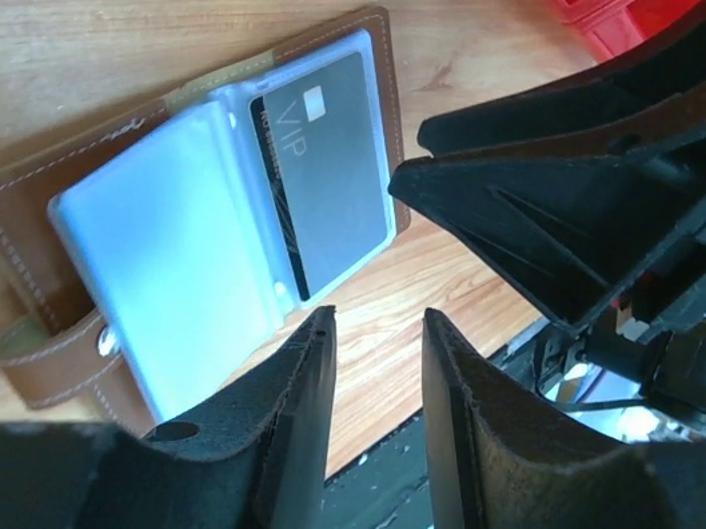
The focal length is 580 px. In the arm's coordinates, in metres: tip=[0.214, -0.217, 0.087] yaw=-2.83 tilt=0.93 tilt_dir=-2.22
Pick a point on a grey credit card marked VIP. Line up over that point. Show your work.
Grey credit card marked VIP: pixel (311, 116)
Spot straight below the gripper: (228, 246)
Gap right in the image: about 0.040 m
Gap up in the image: about 0.036 m
Image right, in the arm's axes = (cos(yaw), sin(yaw)) = (cos(-2.83), sin(-2.83)) = (-0.952, -0.307)
Image up, in the arm's axes = (-sin(yaw), cos(yaw)) = (0.307, -0.952)
Move = gap right * image right + gap up * image up = 0.040 * (-0.952, -0.307) + 0.036 * (0.307, -0.952) = (-0.027, -0.047) m
Target = tip + move = (0.214, -0.217) + (-0.027, -0.047) = (0.187, -0.264) m
Length of the move = sqrt((-0.027)^2 + (-0.047)^2) = 0.054 m
Lined up before moving (within 0.02 m)? 0.054 >= 0.02, so no
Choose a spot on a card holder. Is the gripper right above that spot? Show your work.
Card holder: pixel (59, 361)
Spot straight below the gripper: (228, 246)
Gap right in the image: about -0.058 m
Gap up in the image: about -0.013 m
Image right, in the arm's axes = (cos(yaw), sin(yaw)) = (cos(-2.83), sin(-2.83)) = (-0.952, -0.307)
Image up, in the arm's axes = (-sin(yaw), cos(yaw)) = (0.307, -0.952)
Move = gap right * image right + gap up * image up = -0.058 * (-0.952, -0.307) + (-0.013) * (0.307, -0.952) = (0.051, 0.030) m
Target = tip + move = (0.214, -0.217) + (0.051, 0.030) = (0.265, -0.187) m
Length of the move = sqrt(0.051^2 + 0.030^2) = 0.059 m
Lined up (within 0.02 m)? 0.059 >= 0.02, so no
